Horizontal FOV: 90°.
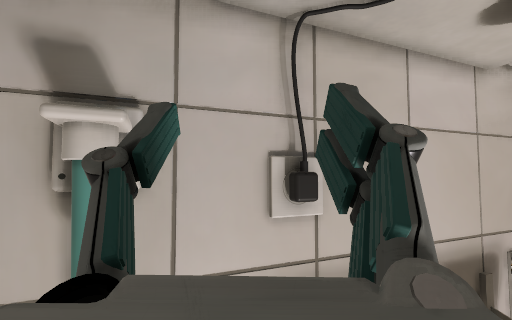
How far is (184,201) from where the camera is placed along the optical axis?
0.31m

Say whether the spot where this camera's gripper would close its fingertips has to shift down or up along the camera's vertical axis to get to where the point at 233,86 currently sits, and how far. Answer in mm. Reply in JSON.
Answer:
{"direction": "up", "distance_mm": 83}

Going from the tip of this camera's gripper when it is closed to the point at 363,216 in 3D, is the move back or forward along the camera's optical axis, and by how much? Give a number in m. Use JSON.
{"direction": "back", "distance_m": 0.037}

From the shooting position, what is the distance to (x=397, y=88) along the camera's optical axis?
0.45 meters

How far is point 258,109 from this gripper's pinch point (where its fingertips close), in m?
0.23

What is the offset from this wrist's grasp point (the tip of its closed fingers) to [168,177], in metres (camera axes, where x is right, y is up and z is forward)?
(-0.100, -0.034, 0.175)

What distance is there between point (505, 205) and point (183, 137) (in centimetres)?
68.9

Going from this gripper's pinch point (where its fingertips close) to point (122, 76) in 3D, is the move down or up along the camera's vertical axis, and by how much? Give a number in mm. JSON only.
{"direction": "up", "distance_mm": 81}

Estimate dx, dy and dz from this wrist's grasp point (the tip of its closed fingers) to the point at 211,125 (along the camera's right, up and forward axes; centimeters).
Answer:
(-5.3, 3.0, 19.7)

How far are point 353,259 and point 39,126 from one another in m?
0.31

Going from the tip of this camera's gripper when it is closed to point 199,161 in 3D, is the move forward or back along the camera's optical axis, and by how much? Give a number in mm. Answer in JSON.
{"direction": "forward", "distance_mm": 189}

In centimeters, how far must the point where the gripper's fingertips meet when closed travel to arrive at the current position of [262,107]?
23.2

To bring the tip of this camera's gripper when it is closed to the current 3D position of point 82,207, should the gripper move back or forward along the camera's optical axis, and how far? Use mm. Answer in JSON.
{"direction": "forward", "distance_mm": 84}

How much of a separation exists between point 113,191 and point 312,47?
38.2cm

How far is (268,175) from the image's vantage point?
353 mm

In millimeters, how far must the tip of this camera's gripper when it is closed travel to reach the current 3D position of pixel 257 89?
238

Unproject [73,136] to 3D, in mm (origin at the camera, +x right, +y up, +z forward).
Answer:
(-147, 19, 208)

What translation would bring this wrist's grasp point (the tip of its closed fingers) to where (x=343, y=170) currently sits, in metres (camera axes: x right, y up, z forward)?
(0.041, -0.018, -0.017)

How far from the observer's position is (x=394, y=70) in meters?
0.45

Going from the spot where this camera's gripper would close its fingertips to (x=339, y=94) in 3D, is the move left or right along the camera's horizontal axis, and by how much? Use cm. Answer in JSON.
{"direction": "right", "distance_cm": 4.1}
